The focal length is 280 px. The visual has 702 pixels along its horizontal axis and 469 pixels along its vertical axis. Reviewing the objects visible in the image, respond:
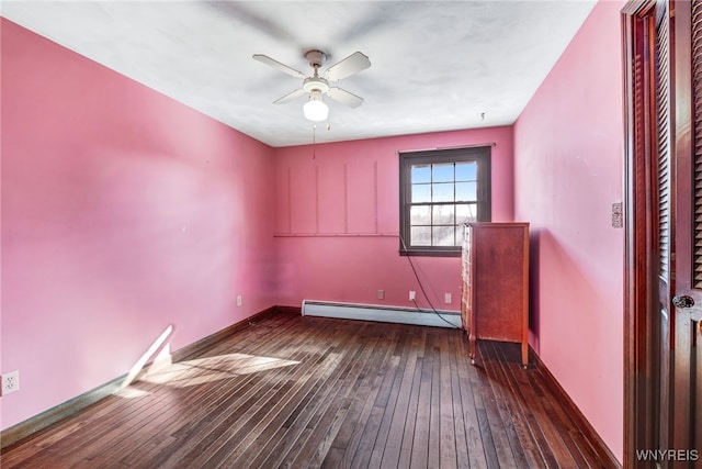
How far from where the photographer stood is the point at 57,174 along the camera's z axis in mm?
1853

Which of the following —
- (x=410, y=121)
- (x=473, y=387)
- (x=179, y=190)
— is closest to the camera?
(x=473, y=387)

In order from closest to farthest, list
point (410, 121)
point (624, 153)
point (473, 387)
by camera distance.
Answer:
point (624, 153) → point (473, 387) → point (410, 121)

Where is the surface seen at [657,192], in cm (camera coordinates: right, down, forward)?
(123, -17, 114)

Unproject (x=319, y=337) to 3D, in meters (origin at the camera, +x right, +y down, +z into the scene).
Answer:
(-0.36, 1.19, 3.28)

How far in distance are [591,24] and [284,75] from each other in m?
1.99

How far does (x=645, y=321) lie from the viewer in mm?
1186

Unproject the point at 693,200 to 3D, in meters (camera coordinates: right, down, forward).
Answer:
(1.06, -0.11, 0.88)

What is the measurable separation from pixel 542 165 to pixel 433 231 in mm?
1565

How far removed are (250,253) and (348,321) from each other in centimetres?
162

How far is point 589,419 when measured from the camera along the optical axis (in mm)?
1633

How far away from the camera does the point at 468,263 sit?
2781mm

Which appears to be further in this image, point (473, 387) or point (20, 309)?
point (473, 387)

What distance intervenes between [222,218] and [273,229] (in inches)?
42.6

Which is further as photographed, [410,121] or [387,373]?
[410,121]

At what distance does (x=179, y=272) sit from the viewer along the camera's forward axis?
9.07ft

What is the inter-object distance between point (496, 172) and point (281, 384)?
329cm

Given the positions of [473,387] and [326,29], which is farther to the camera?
[473,387]

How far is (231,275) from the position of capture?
3.47 metres

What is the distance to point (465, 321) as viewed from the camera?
3002 mm

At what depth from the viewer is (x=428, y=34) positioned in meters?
1.79

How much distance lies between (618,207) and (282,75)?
2314mm

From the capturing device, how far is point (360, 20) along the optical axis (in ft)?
5.42
